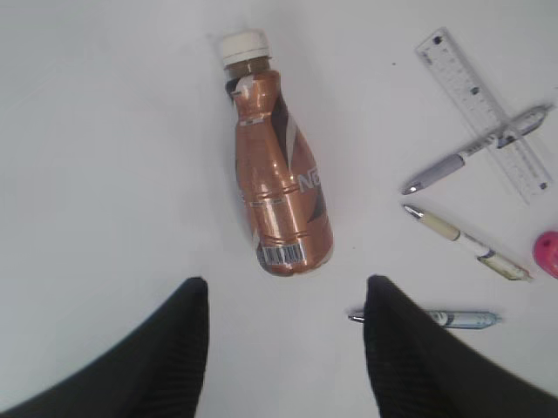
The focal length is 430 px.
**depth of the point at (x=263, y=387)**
36.9 cm

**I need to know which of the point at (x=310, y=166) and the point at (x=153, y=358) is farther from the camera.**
the point at (x=310, y=166)

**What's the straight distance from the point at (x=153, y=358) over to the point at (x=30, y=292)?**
29.0 cm

